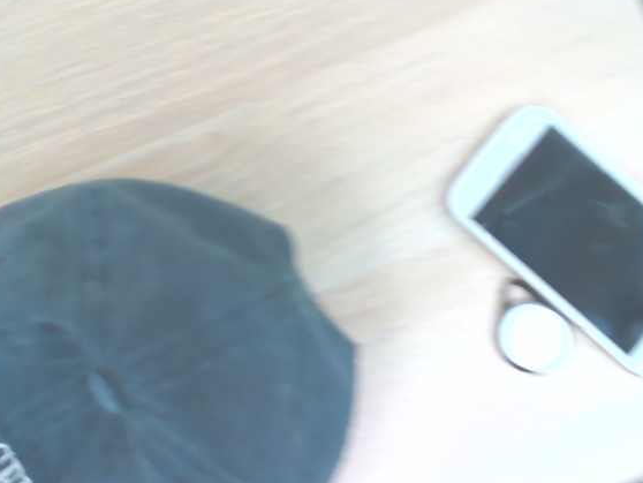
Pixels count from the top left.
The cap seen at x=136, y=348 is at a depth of 268 mm.
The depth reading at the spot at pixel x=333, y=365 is 281 mm.
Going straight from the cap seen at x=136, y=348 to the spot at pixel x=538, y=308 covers 190 mm.
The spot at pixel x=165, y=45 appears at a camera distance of 345 mm.
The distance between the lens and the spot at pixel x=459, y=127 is 345 mm.
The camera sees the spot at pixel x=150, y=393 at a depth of 267 mm.
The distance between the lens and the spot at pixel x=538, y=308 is 339 mm.
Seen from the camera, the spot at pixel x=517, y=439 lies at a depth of 340 mm.
